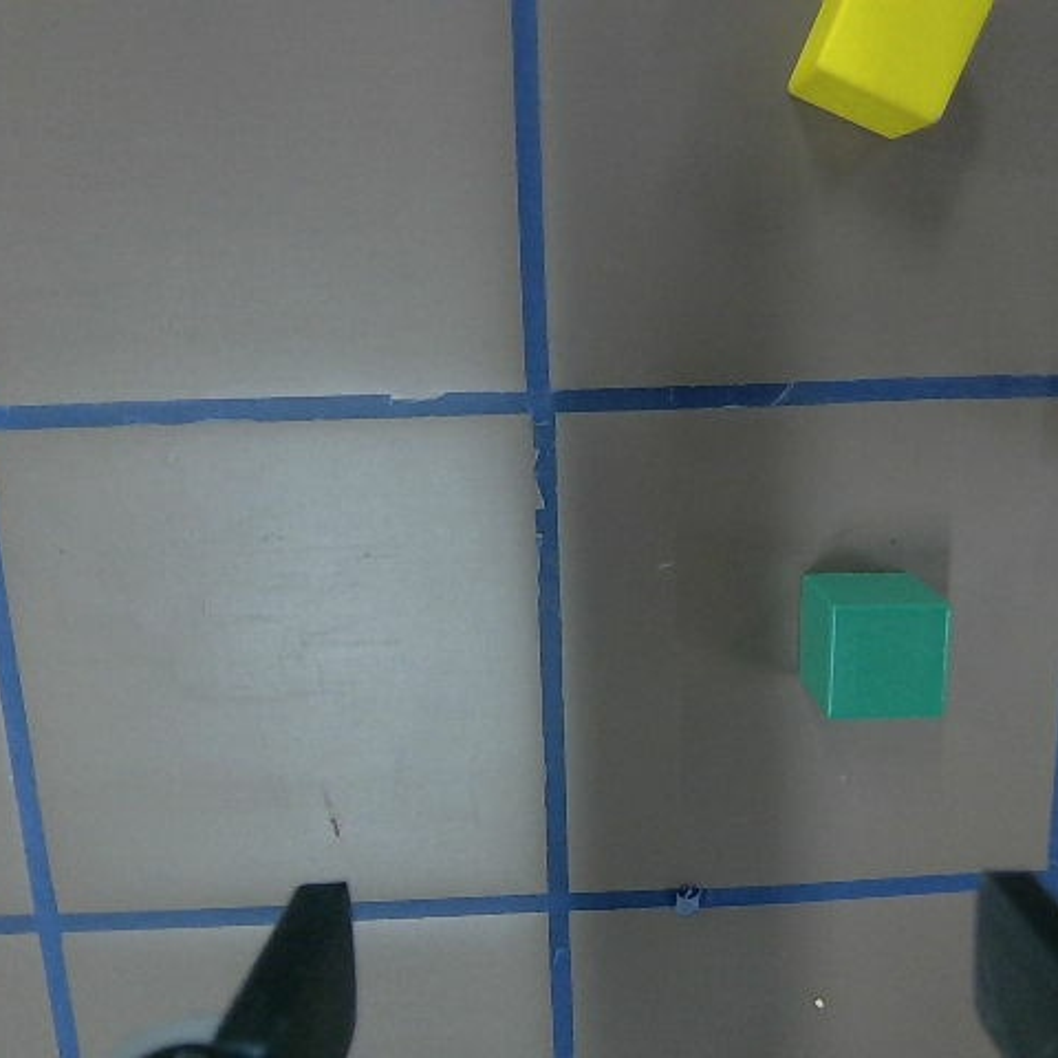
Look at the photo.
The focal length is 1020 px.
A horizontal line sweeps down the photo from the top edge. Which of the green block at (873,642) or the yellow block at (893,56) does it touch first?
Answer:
the yellow block
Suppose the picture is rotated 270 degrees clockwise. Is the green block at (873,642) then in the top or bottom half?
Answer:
top
